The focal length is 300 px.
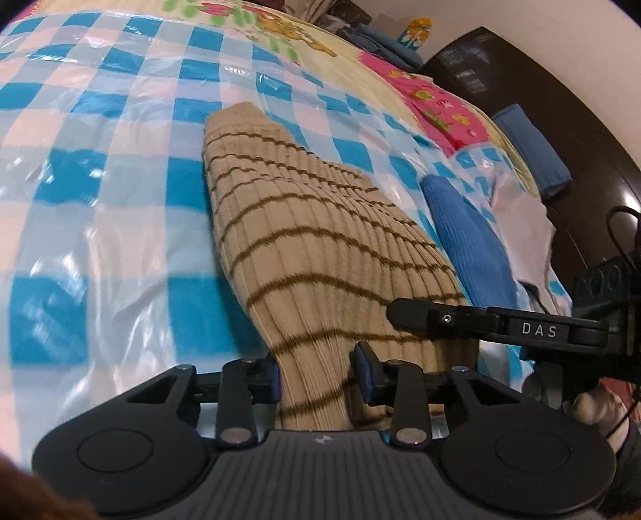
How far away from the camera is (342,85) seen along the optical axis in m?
0.568

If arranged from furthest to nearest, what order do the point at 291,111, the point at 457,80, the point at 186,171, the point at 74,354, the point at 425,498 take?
1. the point at 457,80
2. the point at 291,111
3. the point at 186,171
4. the point at 74,354
5. the point at 425,498

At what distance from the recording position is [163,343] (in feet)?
0.502

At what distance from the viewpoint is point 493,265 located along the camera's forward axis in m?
0.422

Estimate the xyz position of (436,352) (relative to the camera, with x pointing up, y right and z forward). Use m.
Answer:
(-0.048, 0.072, 0.177)

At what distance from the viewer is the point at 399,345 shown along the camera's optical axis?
6.78 inches

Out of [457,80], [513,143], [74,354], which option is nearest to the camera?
[74,354]

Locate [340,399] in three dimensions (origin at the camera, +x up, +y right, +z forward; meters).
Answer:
(-0.057, 0.008, 0.133)

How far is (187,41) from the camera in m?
0.307

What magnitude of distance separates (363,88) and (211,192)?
0.650 m

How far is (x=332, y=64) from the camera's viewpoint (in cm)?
64.5

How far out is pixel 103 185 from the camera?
168 mm

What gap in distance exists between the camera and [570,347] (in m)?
0.117

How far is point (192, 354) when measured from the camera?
0.161 meters

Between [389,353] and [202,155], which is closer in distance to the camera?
[389,353]

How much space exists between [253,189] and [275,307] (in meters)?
0.074

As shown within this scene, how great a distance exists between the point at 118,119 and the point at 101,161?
0.066 m

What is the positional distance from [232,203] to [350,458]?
0.147 m

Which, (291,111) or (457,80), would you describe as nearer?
(291,111)

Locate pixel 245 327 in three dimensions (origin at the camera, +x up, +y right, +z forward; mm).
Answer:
(-32, -50, 189)

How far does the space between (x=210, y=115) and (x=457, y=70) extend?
4.633ft
